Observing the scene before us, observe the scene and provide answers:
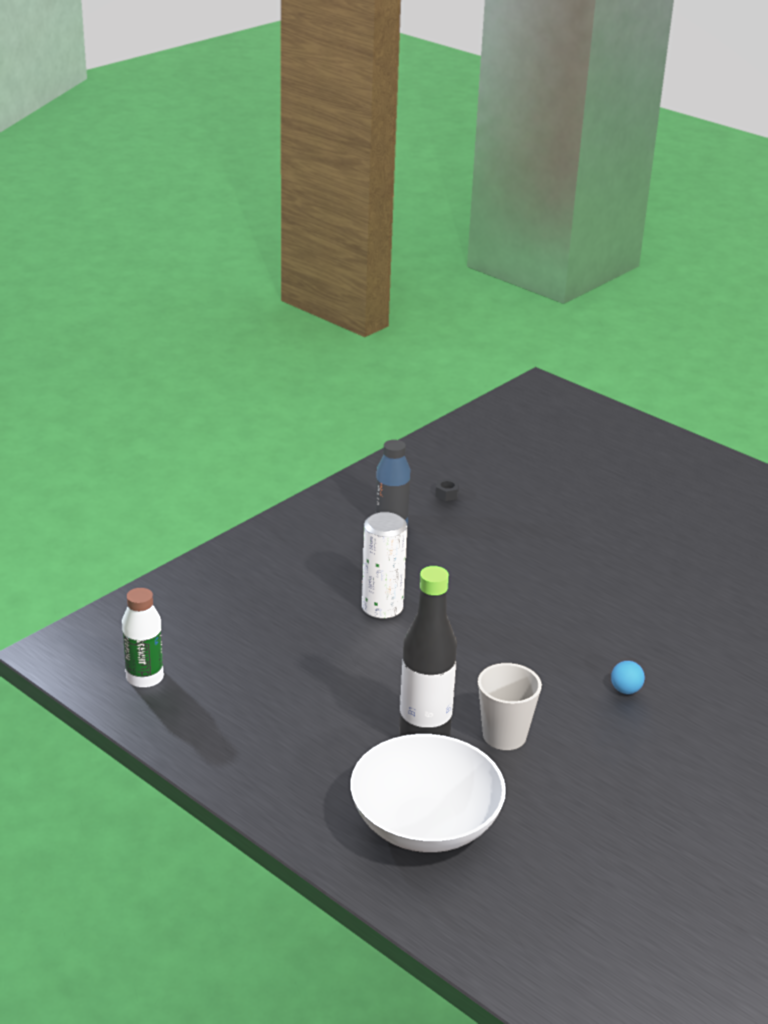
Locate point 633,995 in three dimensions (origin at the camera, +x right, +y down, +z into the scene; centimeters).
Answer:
(24.2, 46.8, 151.0)

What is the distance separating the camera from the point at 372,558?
6.433ft

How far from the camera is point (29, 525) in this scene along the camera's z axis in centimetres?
380.2

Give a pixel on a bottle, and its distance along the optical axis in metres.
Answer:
(429,662), 1.723 metres

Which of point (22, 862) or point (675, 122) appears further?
point (675, 122)

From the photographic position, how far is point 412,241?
536.0 centimetres

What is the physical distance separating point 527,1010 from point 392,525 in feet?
2.173

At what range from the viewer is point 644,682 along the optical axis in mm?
1918

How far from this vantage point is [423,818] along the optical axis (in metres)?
1.700

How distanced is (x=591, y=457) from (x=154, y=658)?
0.821m

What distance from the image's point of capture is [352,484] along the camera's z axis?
89.96 inches

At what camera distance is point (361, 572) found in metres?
2.096

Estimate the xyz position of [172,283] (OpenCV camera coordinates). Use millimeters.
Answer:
(-679, -733, 5007)

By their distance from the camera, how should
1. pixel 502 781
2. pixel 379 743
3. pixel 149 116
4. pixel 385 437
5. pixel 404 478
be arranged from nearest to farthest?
1. pixel 502 781
2. pixel 379 743
3. pixel 404 478
4. pixel 385 437
5. pixel 149 116

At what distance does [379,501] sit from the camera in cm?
216.4

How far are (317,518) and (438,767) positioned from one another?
22.00 inches

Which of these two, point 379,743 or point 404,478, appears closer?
point 379,743

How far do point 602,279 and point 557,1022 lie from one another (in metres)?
3.855
